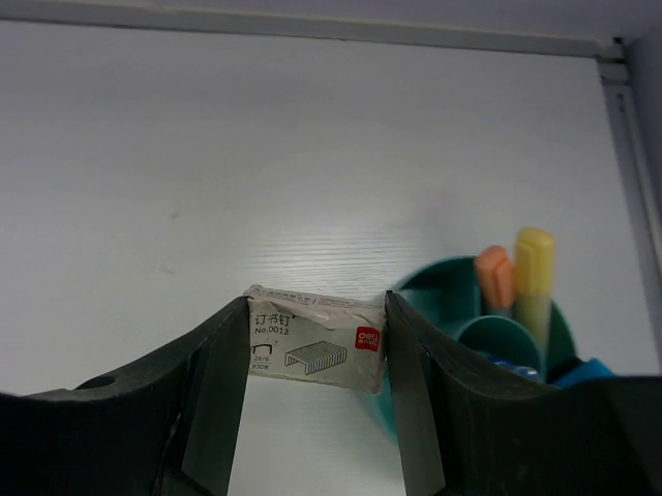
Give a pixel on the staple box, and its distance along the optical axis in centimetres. <316, 351>, 14.3 cm
